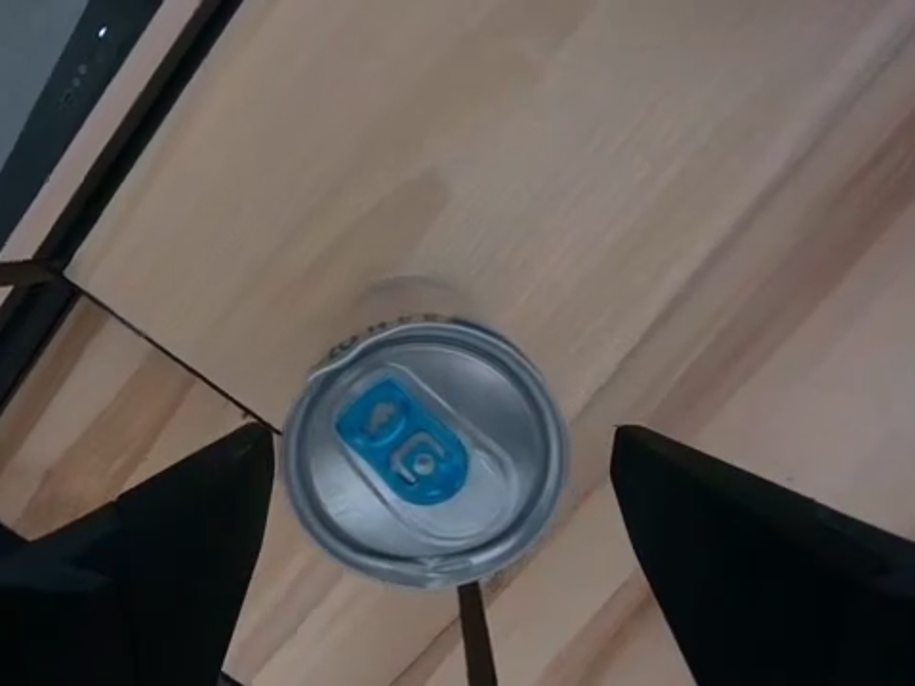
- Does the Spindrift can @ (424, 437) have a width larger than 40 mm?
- Yes.
